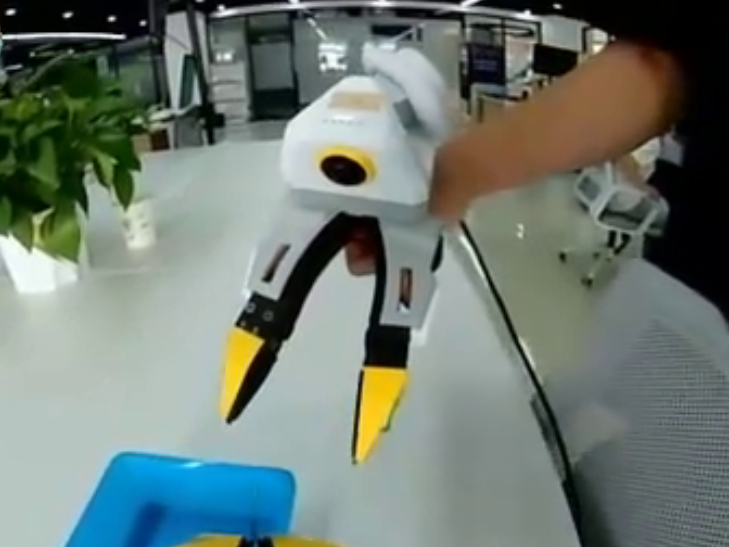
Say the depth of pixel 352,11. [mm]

5487 mm.

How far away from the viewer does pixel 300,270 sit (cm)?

24.7 cm.

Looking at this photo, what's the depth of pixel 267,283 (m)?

0.244 m.

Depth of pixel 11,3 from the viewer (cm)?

333.3 cm.

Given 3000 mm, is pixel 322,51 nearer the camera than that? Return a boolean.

False

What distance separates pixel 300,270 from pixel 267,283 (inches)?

0.7 in.

